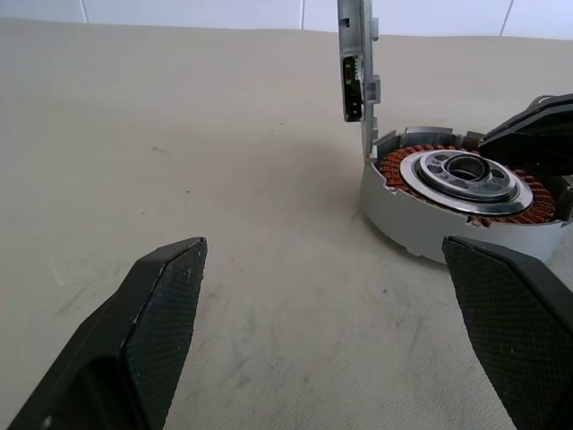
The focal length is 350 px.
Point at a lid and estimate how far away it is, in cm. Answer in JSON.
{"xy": [356, 24], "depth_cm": 12.6}
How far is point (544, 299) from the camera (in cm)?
6.3
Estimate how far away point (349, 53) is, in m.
0.133
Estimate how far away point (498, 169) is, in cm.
16.5
